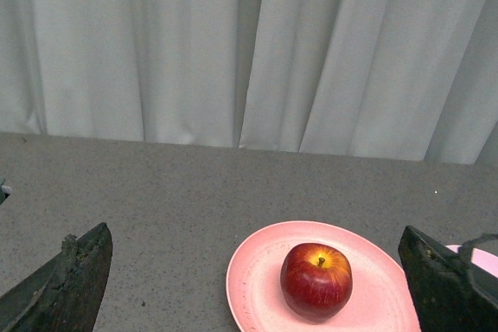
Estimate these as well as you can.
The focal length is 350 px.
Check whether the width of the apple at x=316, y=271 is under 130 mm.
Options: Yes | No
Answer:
Yes
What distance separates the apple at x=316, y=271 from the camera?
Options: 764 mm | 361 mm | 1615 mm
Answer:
361 mm
